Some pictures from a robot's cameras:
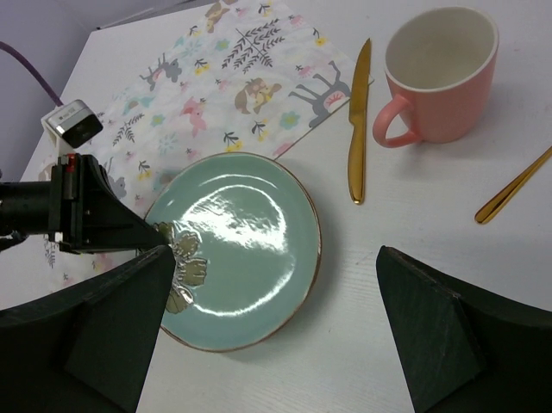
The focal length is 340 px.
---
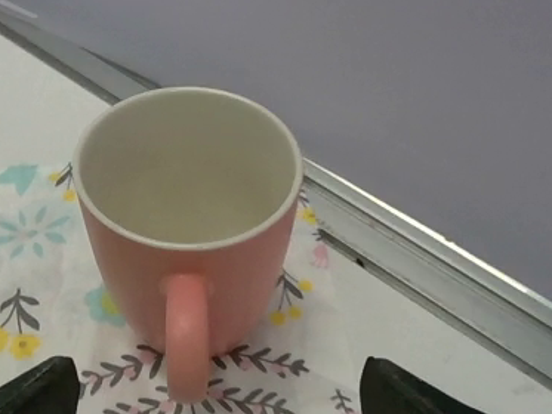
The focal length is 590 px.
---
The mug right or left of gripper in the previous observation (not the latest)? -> right
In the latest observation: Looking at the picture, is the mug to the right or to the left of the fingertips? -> left
